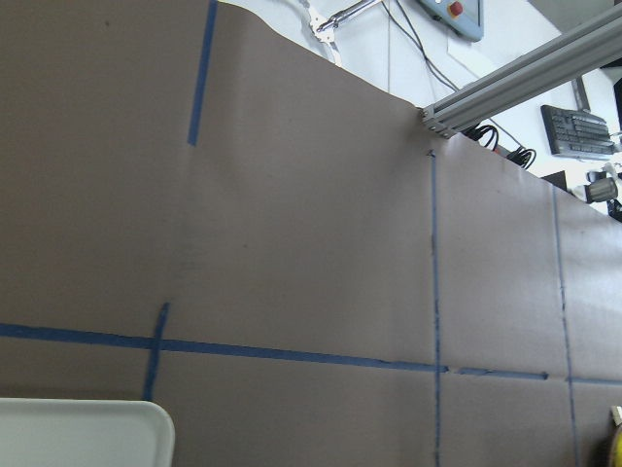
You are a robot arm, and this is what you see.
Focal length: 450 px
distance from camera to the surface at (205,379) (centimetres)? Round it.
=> 44 cm
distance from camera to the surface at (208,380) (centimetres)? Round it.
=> 44 cm
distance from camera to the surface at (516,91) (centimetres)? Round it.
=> 63 cm
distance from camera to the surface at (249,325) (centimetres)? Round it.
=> 48 cm
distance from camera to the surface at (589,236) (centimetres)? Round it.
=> 104 cm
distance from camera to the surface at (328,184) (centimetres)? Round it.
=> 58 cm
